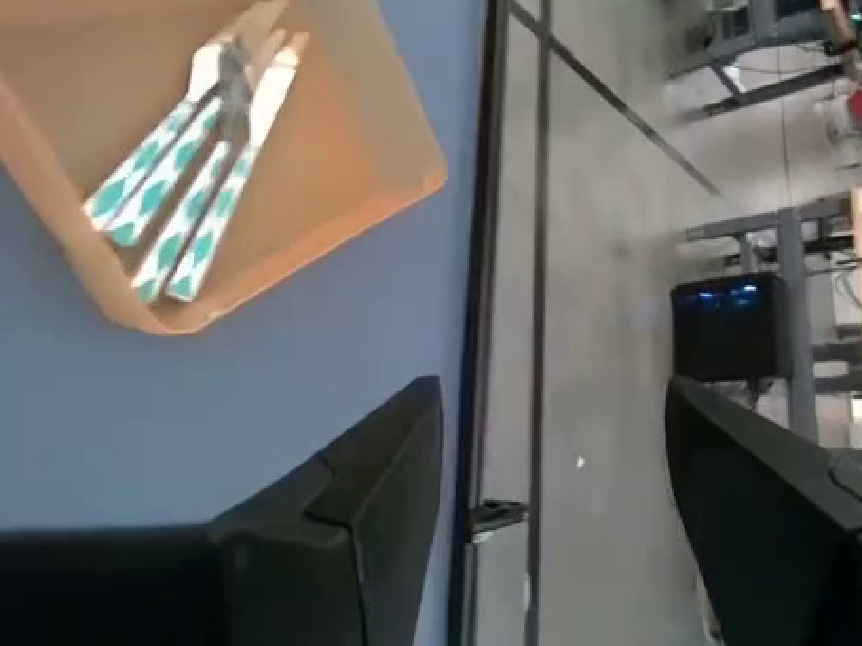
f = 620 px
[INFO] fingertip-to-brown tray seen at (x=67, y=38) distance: 37.5 cm
